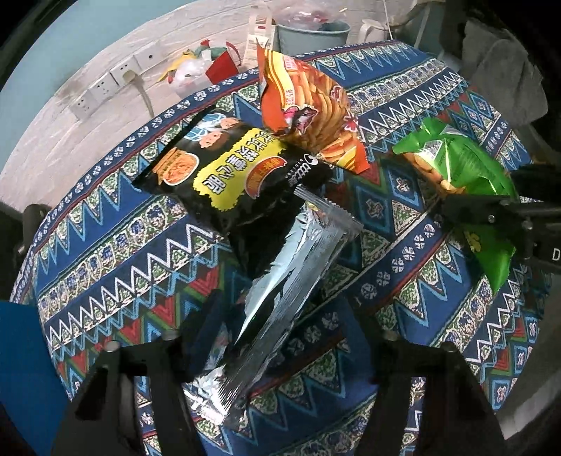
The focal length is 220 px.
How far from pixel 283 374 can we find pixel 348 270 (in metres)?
0.08

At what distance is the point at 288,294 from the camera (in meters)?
0.10

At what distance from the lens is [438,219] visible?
0.14 meters

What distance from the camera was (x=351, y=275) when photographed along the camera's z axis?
13.3 centimetres

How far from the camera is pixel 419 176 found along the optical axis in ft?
0.49

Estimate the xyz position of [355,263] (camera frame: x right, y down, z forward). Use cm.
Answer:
(5.0, 1.8, 13.5)

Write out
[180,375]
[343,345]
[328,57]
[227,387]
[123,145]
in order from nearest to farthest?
[180,375] < [227,387] < [343,345] < [123,145] < [328,57]

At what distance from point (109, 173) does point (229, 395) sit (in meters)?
0.19

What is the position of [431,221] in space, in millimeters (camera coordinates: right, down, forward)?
(121, -12, 139)

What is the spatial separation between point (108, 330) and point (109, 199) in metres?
0.11

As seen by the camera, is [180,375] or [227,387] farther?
[227,387]

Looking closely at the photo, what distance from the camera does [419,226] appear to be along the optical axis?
13.9cm

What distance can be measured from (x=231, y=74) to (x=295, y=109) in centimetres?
52.4

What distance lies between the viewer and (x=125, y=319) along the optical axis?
0.392ft

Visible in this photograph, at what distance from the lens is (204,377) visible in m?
0.10

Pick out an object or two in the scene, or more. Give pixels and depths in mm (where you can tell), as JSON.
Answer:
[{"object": "grey bin", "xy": [311, 35]}, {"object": "orange chips bag", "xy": [309, 108], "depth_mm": 100}, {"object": "red bag", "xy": [220, 63], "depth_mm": 396}, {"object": "blue panel", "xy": [25, 371]}, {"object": "silver foil packet", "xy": [280, 298], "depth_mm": 104}]

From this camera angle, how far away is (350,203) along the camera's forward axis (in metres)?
0.15
